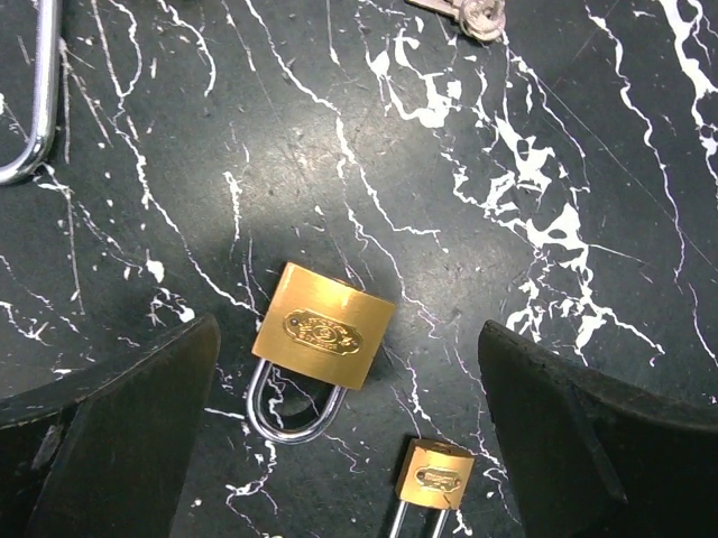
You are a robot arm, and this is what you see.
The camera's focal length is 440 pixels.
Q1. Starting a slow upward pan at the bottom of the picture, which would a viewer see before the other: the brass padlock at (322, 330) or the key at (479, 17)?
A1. The brass padlock.

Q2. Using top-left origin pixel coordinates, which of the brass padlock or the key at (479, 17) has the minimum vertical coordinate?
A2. The key.

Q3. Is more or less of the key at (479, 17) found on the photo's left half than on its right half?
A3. Less.

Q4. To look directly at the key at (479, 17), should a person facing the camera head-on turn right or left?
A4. Left.

